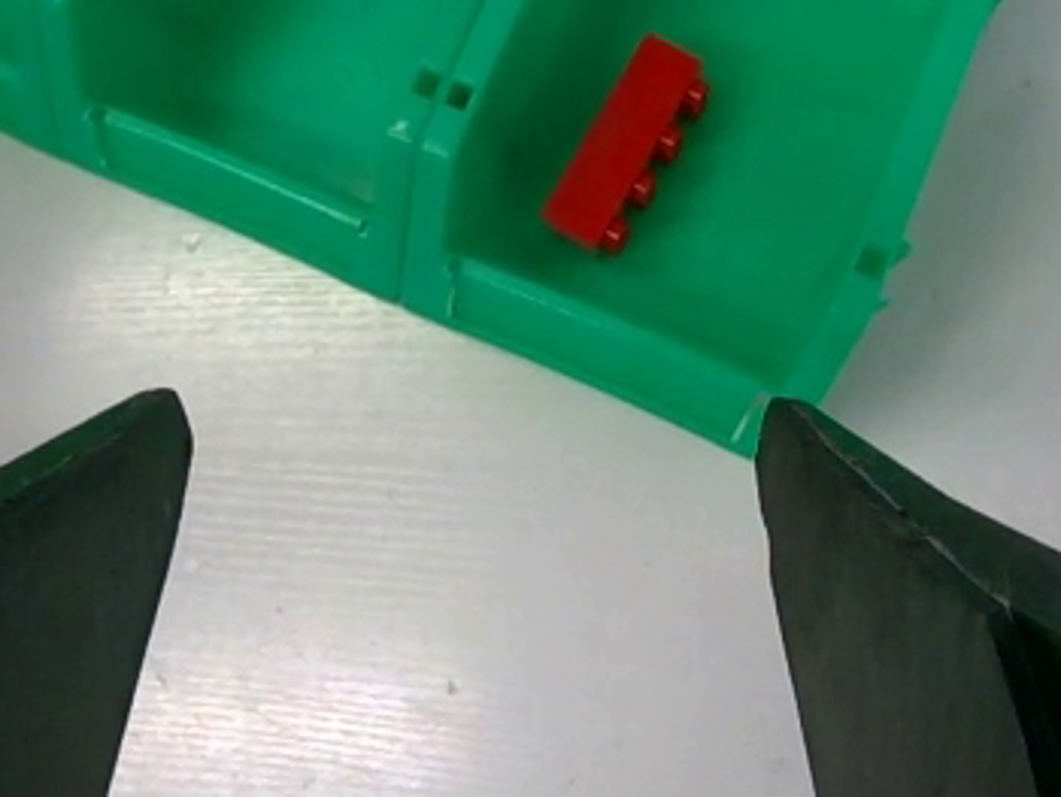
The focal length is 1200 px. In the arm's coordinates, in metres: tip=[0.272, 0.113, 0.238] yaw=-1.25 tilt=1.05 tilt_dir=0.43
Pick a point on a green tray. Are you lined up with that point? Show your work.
Green tray: pixel (428, 101)
Going straight down, the gripper lands at: (638, 454)
Gap right in the picture ≈ -0.044 m
Gap up in the picture ≈ 0.089 m
Picture right, in the arm's axes = (cos(yaw), sin(yaw)) = (cos(-1.25), sin(-1.25)) = (0.315, -0.949)
Picture up, in the arm's axes = (-sin(yaw), cos(yaw)) = (0.949, 0.315)
Move = gap right * picture right + gap up * picture up = -0.044 * (0.315, -0.949) + 0.089 * (0.949, 0.315) = (0.071, 0.070) m
New position = tip + move = (0.272, 0.113) + (0.071, 0.070) = (0.343, 0.183) m
Length of the move = sqrt(0.071^2 + 0.070^2) = 0.100 m
Lined up (within 0.02 m)? 0.100 >= 0.02, so no
